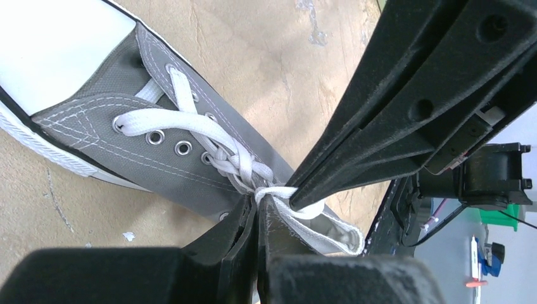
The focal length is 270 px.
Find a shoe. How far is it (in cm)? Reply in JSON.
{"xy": [111, 107], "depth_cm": 12.3}
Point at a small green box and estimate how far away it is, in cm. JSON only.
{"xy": [492, 218], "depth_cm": 78.3}
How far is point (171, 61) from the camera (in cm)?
14.6
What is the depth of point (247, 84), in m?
0.235
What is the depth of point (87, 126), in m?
0.119
